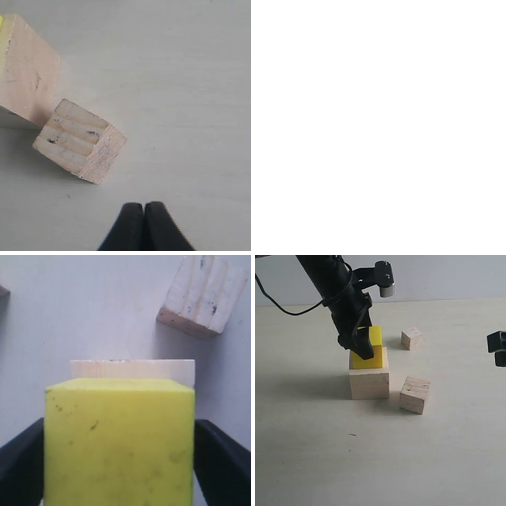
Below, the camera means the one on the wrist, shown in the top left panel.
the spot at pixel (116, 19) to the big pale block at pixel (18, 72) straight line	0.121 metres
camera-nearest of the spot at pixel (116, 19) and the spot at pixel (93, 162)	The spot at pixel (93, 162)
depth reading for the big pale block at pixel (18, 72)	0.310 metres
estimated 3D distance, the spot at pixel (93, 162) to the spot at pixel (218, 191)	0.105 metres
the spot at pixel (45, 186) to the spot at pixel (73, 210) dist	0.039 metres
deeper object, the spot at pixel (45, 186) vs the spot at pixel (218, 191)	The spot at pixel (45, 186)
